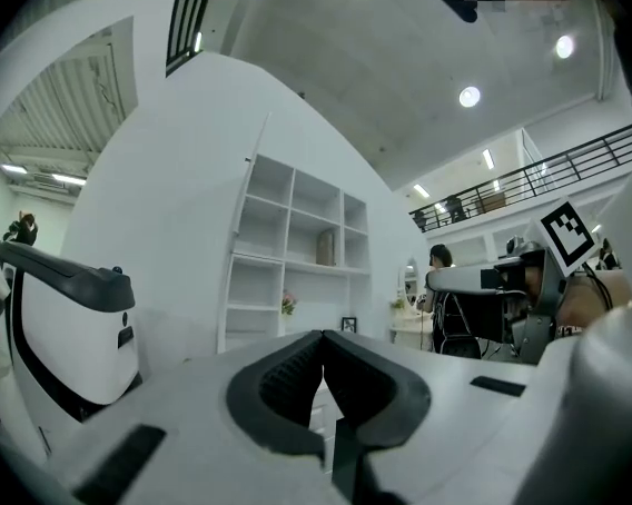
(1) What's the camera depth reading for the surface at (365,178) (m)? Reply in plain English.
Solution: I'd estimate 1.97 m.
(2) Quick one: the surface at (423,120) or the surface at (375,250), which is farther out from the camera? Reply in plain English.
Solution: Probably the surface at (423,120).
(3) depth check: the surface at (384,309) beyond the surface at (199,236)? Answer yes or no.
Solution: Yes.
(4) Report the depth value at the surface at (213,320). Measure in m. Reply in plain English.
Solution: The surface at (213,320) sits about 0.84 m away.
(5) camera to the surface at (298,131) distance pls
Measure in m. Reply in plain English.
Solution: I'd estimate 1.50 m.
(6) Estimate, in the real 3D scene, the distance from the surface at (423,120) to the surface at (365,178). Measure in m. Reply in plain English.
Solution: It comes to 4.36 m.
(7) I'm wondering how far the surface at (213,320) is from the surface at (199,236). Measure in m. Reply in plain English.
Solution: Roughly 0.50 m.
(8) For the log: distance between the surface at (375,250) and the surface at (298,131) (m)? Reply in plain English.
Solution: roughly 1.50 m
